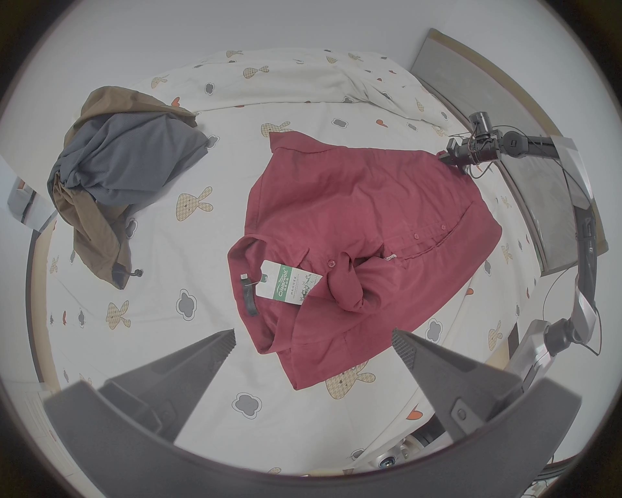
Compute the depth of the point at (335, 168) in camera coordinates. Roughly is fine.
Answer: Close to 26 cm.
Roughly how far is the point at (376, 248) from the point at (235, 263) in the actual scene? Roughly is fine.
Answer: Roughly 20 cm.
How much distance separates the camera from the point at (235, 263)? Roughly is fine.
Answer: The point at (235, 263) sits about 22 cm away.
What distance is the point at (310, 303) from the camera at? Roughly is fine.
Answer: Its depth is about 23 cm.
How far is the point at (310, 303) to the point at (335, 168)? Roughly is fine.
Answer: I'd say 22 cm.
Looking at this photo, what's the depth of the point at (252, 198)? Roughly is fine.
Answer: Maybe 24 cm.
